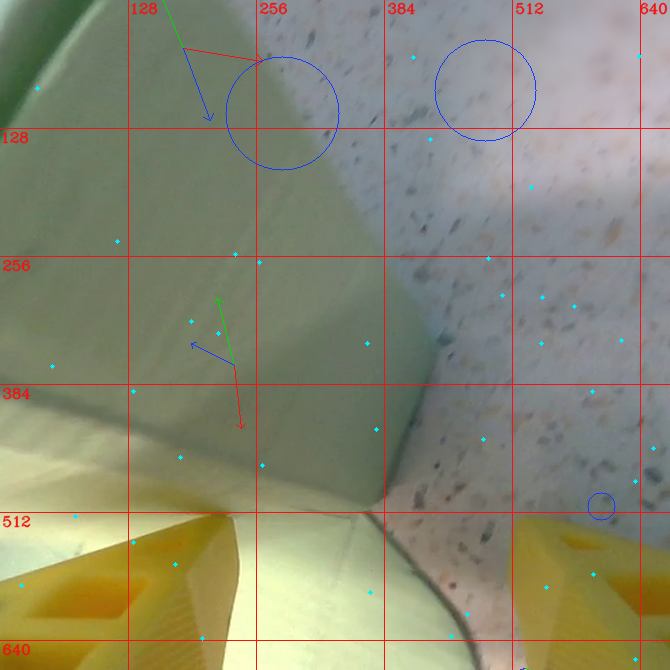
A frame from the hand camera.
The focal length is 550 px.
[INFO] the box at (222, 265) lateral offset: 18 millimeters left
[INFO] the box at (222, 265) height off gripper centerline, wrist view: 52 millimeters up
